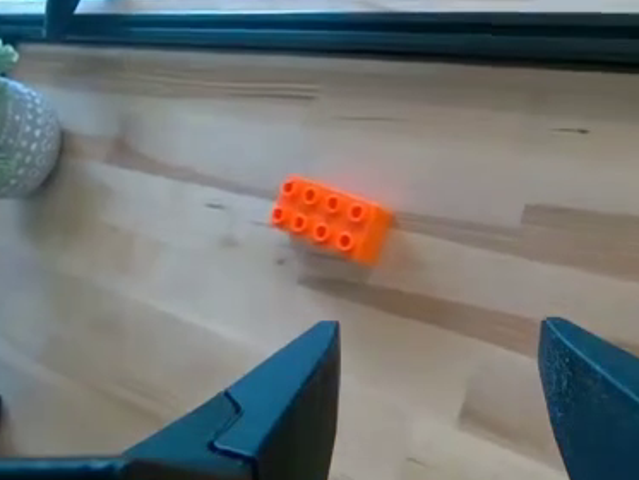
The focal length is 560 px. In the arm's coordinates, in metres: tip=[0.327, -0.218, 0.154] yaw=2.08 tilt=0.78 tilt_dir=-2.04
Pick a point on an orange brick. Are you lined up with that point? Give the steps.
Orange brick: pixel (331, 218)
Where the gripper would land if it went straight down: (593, 370)
Offset right in the image ≈ -0.123 m
Offset up in the image ≈ 0.081 m
Image right, in the arm's axes = (cos(yaw), sin(yaw)) = (cos(2.08), sin(2.08)) = (-0.487, 0.873)
Image up, in the arm's axes = (-sin(yaw), cos(yaw)) = (-0.873, -0.487)
Move = offset right × image right + offset up × image up = -0.123 × (-0.487, 0.873) + 0.081 × (-0.873, -0.487) = (-0.011, -0.147) m
Target = tip + move = (0.327, -0.218) + (-0.011, -0.147) = (0.316, -0.365) m
Length of the move = √((-0.011)² + (-0.147)²) = 0.147 m
Lined up (within 0.02 m)? 0.147 ≥ 0.02, so no
